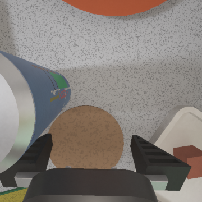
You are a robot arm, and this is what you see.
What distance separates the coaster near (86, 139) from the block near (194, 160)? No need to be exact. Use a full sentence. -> As the crow flies, the coaster near (86, 139) to the block near (194, 160) is 5 inches.
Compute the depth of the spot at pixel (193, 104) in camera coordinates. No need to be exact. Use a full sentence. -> From the lens, the spot at pixel (193, 104) is about 8 inches away.
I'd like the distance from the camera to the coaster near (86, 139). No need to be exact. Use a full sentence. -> As far as I can tell, the coaster near (86, 139) is 7 inches from the camera.
